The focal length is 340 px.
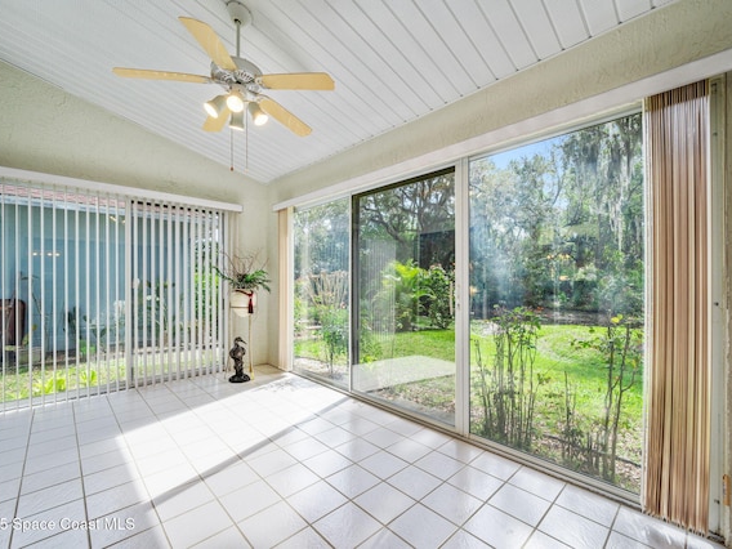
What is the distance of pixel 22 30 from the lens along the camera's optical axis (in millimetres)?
2720

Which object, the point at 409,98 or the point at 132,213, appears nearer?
the point at 409,98

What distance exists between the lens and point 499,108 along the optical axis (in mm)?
2391

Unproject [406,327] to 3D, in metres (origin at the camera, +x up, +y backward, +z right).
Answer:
(-0.51, -3.22, 0.39)

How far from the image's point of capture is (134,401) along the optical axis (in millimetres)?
3558

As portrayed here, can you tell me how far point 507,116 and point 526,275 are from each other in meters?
1.12

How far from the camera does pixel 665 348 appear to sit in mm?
1705

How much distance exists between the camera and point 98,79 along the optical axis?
3.16 metres

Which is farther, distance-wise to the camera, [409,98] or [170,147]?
[170,147]

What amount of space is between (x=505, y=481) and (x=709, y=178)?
6.59 ft

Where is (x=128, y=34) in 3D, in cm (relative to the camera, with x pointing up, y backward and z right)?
(176, -252, -174)

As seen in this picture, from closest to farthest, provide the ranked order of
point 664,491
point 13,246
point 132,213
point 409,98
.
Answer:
point 664,491
point 409,98
point 13,246
point 132,213

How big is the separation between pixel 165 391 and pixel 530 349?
151 inches

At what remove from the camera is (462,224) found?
272 cm

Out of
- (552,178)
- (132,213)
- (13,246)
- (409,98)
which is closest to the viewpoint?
(552,178)

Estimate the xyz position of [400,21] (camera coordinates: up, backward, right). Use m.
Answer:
(1.50, -2.00, 0.21)

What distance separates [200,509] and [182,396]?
2108 millimetres

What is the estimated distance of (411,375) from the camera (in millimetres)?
3211

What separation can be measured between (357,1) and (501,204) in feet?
5.21

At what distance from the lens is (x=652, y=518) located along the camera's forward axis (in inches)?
69.8

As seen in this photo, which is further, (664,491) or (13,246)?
(13,246)

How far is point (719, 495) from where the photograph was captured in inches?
64.0

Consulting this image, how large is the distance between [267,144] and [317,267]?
1.53m
